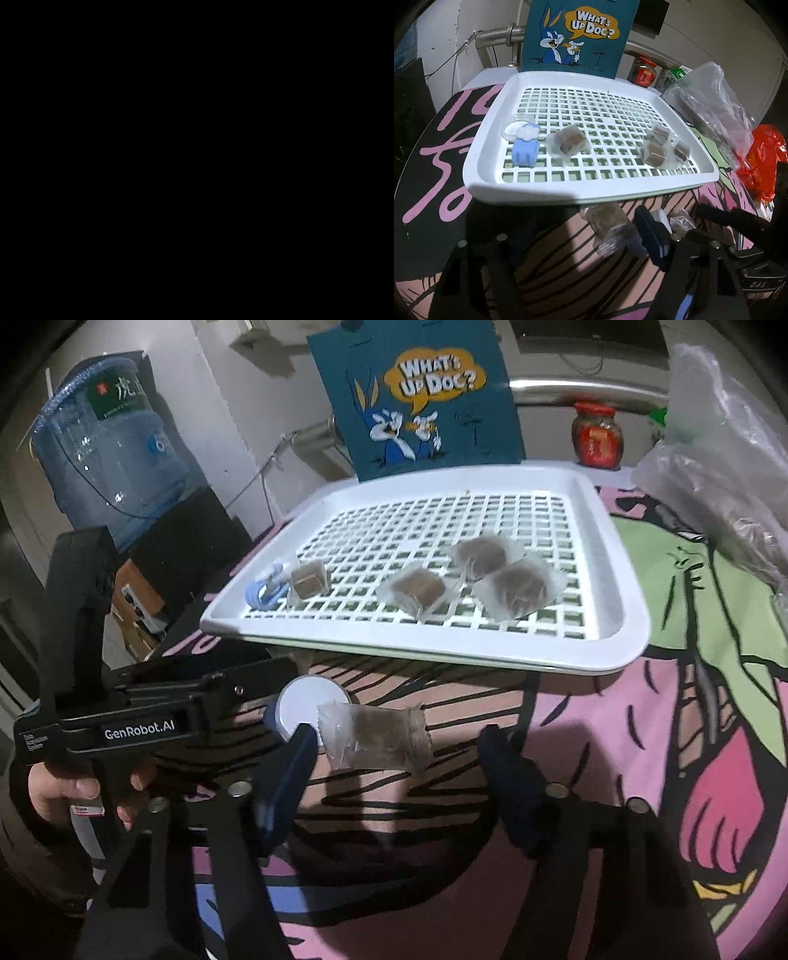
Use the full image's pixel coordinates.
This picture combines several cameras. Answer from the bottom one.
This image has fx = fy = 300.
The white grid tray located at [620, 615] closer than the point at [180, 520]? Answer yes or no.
yes
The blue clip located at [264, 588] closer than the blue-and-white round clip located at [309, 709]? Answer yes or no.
no
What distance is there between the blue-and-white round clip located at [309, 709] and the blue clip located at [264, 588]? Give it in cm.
They're about 14.9 centimetres apart.
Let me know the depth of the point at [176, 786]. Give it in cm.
It's roughly 15.6 centimetres from the lens.
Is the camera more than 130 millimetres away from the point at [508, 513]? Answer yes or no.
yes
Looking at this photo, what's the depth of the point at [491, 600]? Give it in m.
I'd estimate 0.153 metres.
